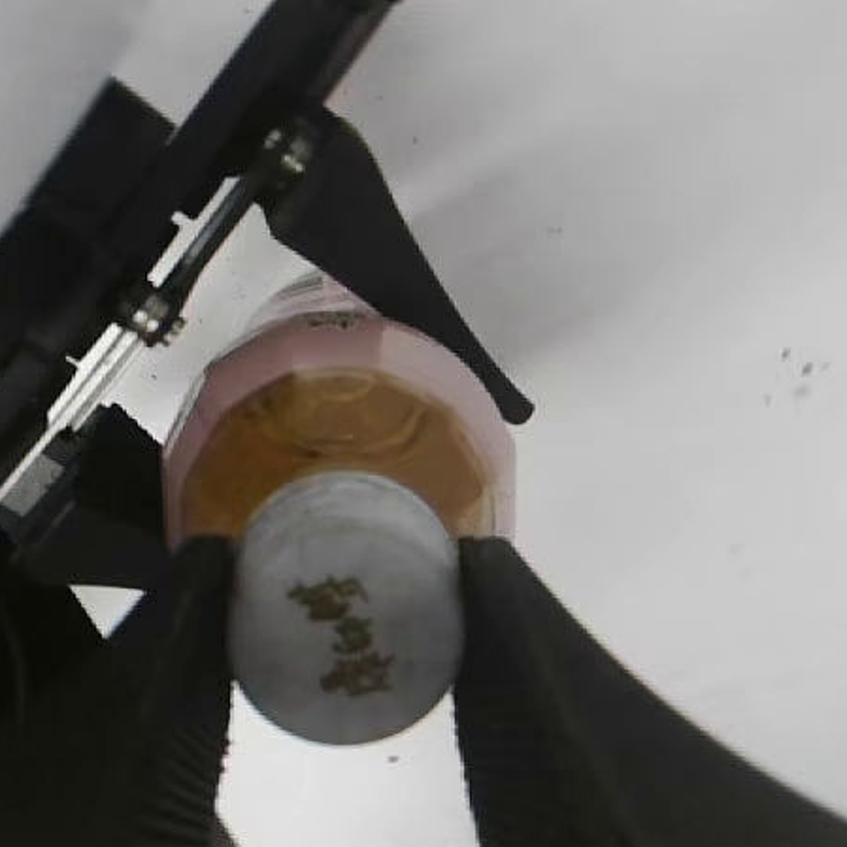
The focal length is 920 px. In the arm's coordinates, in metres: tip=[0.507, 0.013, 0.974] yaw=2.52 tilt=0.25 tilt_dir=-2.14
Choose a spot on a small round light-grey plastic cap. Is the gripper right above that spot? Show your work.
Small round light-grey plastic cap: pixel (344, 634)
Where the gripper would land: (348, 611)
Offset right in the image ≈ 0.000 m
Offset up in the image ≈ 0.001 m
Image right, in the arm's axes = (cos(yaw), sin(yaw)) = (cos(2.52), sin(2.52)) = (-0.813, 0.582)
Image up, in the arm's axes = (-sin(yaw), cos(yaw)) = (-0.582, -0.813)
Move = offset right · image right + offset up · image up = 0.000 · (-0.813, 0.582) + 0.001 · (-0.582, -0.813) = (-0.001, -0.001) m
Target = tip + move = (0.507, 0.013) + (-0.001, -0.001) = (0.506, 0.012) m
Distance to move = √((-0.001)² + (-0.001)²) = 0.001 m
Lined up (within 0.02 m)? 0.001 < 0.02, so yes
